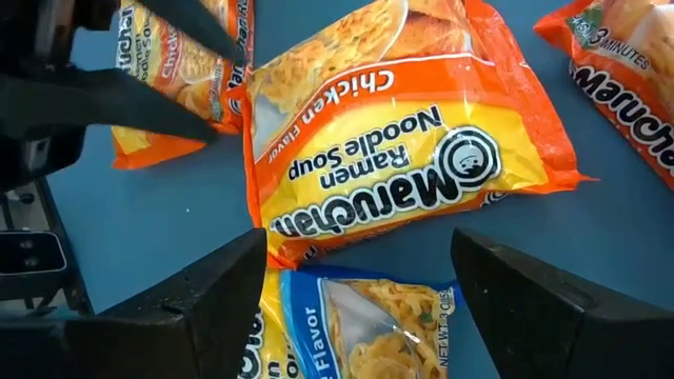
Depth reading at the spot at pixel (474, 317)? Around 9.4 centimeters.
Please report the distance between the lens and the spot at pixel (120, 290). The spot at pixel (120, 290) sits about 25.2 centimeters away.
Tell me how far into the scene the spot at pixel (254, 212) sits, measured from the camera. 17.0 centimeters from the camera.
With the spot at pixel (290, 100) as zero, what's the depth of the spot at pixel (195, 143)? By about 5.4 centimeters.
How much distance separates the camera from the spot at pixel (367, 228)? 14.4 centimeters, roughly.
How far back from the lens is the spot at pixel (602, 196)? 12.9 centimeters from the camera.
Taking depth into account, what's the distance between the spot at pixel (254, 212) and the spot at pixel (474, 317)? The distance is about 11.2 centimeters.
